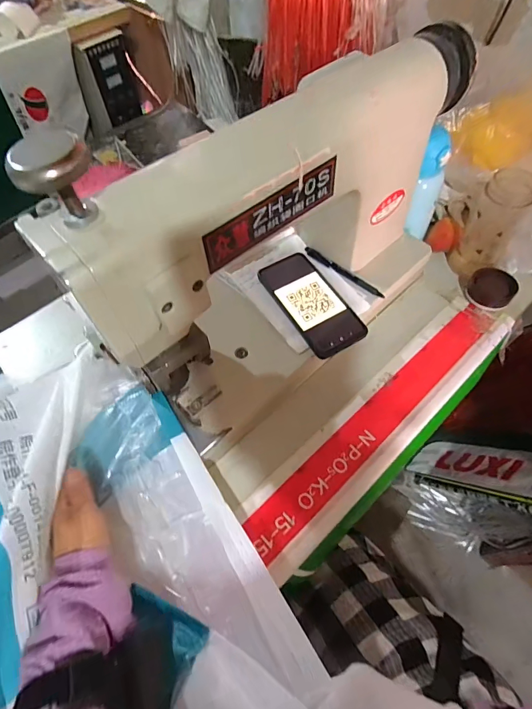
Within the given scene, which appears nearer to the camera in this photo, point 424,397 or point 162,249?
point 162,249

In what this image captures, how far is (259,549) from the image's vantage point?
437 mm

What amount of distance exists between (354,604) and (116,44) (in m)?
1.661

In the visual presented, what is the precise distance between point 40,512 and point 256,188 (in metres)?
0.346

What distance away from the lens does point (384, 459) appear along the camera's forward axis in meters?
0.495

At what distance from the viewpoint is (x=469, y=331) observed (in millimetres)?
570

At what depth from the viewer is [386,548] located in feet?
3.290

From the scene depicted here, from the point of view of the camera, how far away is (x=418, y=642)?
0.443m

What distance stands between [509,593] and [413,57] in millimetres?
1158

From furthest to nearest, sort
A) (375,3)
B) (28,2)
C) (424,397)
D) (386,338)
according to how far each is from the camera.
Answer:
(28,2)
(375,3)
(386,338)
(424,397)

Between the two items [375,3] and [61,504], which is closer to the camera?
[61,504]

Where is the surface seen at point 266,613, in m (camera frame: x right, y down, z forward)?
(0.000, 0.237, 0.359)

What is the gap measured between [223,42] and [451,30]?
98.3 cm

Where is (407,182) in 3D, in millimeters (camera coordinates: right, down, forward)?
(186, -227, 518)

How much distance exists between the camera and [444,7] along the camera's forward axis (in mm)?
777

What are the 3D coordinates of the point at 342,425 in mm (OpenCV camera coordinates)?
(99, 91, 504)

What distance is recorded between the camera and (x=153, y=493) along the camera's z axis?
0.431 meters

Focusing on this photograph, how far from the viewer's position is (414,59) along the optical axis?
0.409 metres

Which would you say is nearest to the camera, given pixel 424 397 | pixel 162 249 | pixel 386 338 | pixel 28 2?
pixel 162 249

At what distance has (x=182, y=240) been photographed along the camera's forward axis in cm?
31.8

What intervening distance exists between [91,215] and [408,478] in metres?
1.082

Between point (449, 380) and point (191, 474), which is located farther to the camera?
point (449, 380)

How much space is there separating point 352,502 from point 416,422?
5.33 inches
